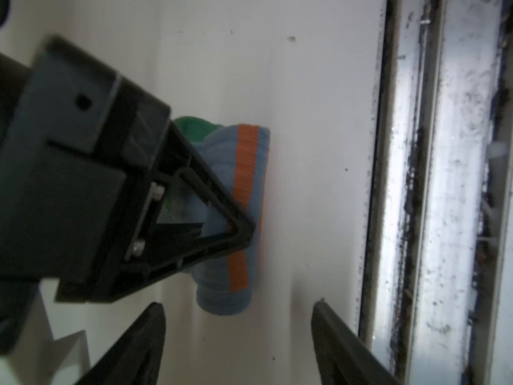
From the camera's view, would pushing the metal rail at (448,199) on its right side make it slide toward the grey-blue sock at (245,199)?
(A) yes
(B) no
Answer: (A)
Filling the blank in 'the metal rail at (448,199) is to the ___ of the grey-blue sock at (245,199)', which word makes it true, left or right?
(A) right
(B) left
Answer: (A)
